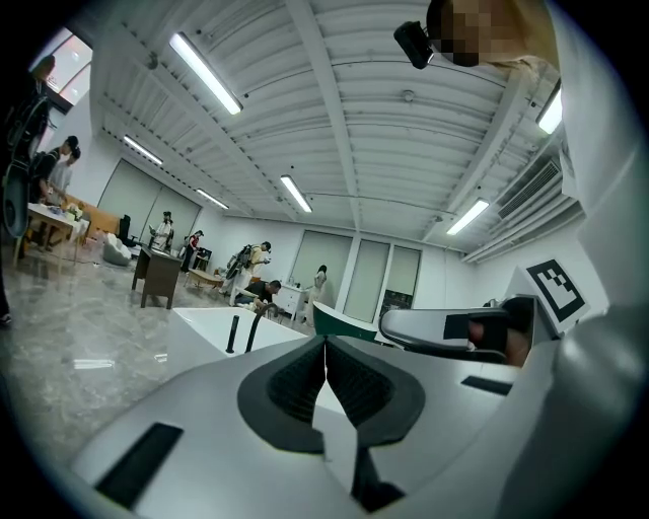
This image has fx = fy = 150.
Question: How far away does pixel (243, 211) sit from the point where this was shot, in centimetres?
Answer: 476.8 cm.

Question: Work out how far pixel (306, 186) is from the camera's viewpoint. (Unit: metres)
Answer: Pixel (306, 186) sits about 3.107 m away.

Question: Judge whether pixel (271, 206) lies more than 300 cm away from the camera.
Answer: yes

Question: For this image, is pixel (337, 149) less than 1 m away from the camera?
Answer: no

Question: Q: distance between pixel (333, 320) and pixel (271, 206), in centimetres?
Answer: Somewhere around 384.3 cm.

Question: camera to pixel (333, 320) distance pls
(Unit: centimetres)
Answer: Approximately 246.3 cm.

